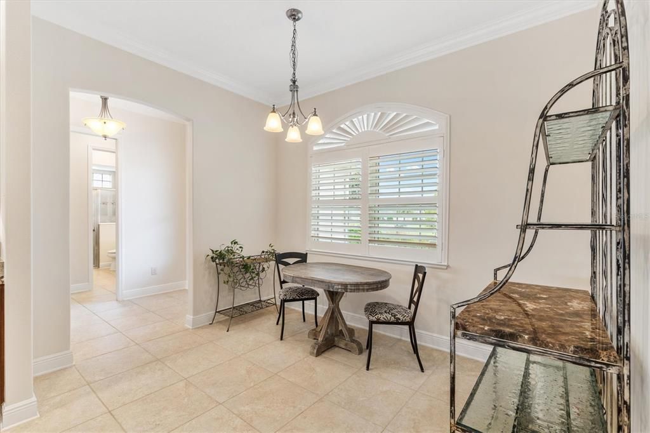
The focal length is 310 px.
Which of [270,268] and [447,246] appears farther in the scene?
[270,268]

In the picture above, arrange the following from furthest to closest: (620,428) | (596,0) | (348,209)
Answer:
(348,209) → (596,0) → (620,428)

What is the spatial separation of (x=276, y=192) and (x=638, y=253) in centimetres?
421

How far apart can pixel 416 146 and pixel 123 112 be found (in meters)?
4.49

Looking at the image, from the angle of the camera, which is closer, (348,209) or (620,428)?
(620,428)

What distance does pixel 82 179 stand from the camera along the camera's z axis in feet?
17.4

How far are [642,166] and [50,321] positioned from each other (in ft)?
12.5

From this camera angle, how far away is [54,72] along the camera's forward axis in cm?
266

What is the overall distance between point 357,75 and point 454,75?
1131 millimetres

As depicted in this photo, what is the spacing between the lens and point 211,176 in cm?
388

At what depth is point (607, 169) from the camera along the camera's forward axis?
1.01 meters

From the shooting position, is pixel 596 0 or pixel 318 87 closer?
pixel 596 0

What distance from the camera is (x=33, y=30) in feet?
8.39

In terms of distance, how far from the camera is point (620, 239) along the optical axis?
769 millimetres

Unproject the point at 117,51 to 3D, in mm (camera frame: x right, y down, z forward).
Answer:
(-2040, -1623, 3047)

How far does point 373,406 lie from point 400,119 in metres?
2.74

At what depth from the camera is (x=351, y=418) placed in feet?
6.83

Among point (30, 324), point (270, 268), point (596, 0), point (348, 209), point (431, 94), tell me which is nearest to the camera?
point (30, 324)

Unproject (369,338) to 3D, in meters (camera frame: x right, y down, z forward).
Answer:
(0.40, 1.08, 2.75)

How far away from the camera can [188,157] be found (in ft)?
12.3

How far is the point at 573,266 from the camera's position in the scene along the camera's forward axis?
2.48 m

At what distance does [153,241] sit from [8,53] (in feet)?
12.0

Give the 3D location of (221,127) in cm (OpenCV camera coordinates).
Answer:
(-133, -114, 398)
